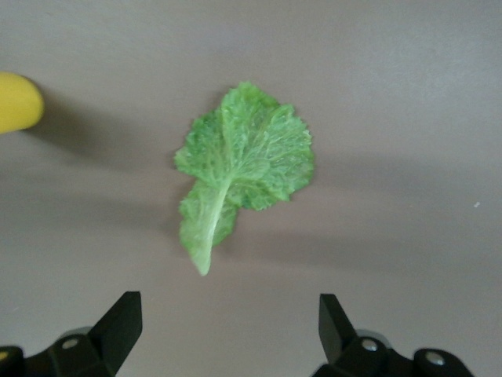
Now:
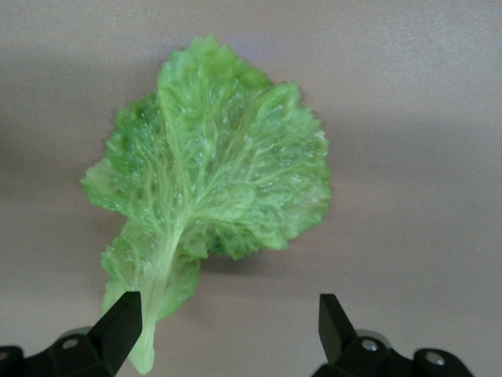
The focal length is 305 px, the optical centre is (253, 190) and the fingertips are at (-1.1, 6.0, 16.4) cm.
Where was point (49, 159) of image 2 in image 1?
[152, 147]
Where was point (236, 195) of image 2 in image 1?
[259, 164]
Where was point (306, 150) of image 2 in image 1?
[298, 141]
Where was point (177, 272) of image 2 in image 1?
[223, 215]
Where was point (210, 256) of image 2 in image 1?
[242, 207]
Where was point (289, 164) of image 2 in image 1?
[289, 149]
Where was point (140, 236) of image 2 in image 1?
[203, 190]
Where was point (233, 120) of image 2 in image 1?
[257, 124]
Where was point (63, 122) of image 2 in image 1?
[161, 126]
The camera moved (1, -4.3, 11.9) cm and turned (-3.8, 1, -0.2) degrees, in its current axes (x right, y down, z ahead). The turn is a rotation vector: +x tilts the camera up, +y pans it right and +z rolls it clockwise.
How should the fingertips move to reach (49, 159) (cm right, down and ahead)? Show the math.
In image 1: (152, 147)
Lens distortion: small
Without the rotation = (152, 147) rotated by (3.8, -1, 0.2) degrees = (145, 125)
Disparity in x = 145 - 49 = 96 px
Pixels from centre = 145 - 253 = -108 px
Depth = (focal length * move right - pixels from centre * move ahead) / disparity = (305 * 1 - (-108) * 11.9) / 96 = (305 - (-1285.2)) / 96 = 1590.2 / 96 = 16.6 cm
Right of the camera = (x - centre x) * depth / focal length = (49 - 253) * 16.6 / 305 = -11.1 cm
Down from the camera = (y - centre y) * depth / focal length = (159 - 190) * 16.6 / 305 = -1.7 cm
From the fingertips = (right, down, depth) - fingertips = (-11.1, -1.7, 16.6) - (-1.1, 6.0, 16.4) = (-10.0, -7.7, 0.2) cm
Would closing now pinch that exact spot? no
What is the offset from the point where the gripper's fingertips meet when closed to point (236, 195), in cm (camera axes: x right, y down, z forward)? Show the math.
In image 1: (259, 164)
Lens distortion: small
Without the rotation = (259, 164) rotated by (3.8, -1, 0.2) degrees = (254, 143)
Disparity in y = 143 - 195 = -52 px
Pixels from centre = 143 - 190 = -47 px
Depth = (focal length * move down - pixels from centre * move ahead) / disparity = (305 * (-4.3) - (-47) * 11.9) / (-52) = (-1311.5 - (-559.3)) / (-52) = -752.2 / (-52) = 14.5 cm
Right of the camera = (x - centre x) * depth / focal length = (236 - 253) * 14.5 / 305 = -0.8 cm
Down from the camera = (y - centre y) * depth / focal length = (195 - 190) * 14.5 / 305 = 0.2 cm
From the fingertips = (right, down, depth) - fingertips = (-0.8, 0.2, 14.5) - (-1.1, 6.0, 16.4) = (0.3, -5.8, -1.9) cm
Would closing now pinch that exact spot? no
